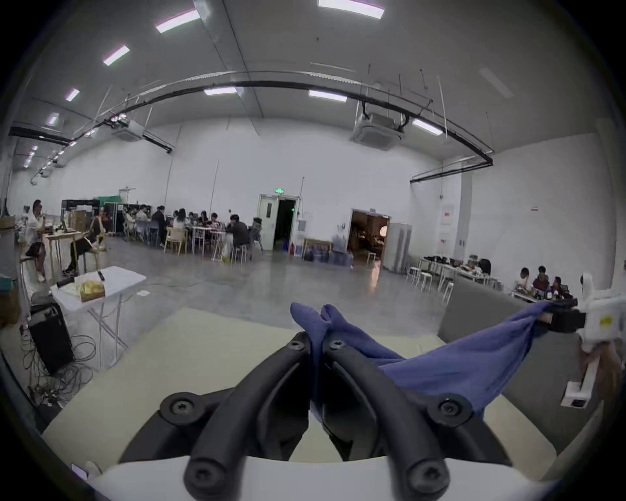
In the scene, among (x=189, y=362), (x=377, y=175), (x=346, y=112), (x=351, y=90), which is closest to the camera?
(x=189, y=362)

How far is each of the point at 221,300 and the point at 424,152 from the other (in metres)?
9.08

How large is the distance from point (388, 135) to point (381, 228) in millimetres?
4889

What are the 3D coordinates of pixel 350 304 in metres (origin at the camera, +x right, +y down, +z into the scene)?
(0.673, 0.962, 3.192)

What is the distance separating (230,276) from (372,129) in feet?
13.55

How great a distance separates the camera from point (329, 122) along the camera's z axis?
615.2 cm

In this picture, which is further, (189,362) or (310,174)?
(310,174)

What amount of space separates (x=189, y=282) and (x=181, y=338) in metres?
2.36

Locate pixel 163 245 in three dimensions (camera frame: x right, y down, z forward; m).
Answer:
(-4.403, -0.174, 4.318)

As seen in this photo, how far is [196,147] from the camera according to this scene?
603.9cm

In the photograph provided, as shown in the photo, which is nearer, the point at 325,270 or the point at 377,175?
the point at 325,270

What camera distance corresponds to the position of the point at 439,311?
310.4 centimetres

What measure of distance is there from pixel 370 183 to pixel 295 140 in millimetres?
3397

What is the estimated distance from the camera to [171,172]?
6062 millimetres

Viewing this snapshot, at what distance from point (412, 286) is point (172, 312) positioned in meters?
5.54

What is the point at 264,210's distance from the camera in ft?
22.20

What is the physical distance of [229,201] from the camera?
6.52 m

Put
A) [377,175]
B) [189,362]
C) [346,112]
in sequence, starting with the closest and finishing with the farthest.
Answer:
[189,362]
[346,112]
[377,175]

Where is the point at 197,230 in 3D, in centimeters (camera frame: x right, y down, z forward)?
(-320.2, -57.7, 447.0)

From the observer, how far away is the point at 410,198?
23.117 ft

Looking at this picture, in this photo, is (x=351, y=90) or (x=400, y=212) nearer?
(x=351, y=90)

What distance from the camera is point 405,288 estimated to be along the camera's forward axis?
15.010 ft

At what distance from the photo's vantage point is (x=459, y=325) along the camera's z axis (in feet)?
3.26
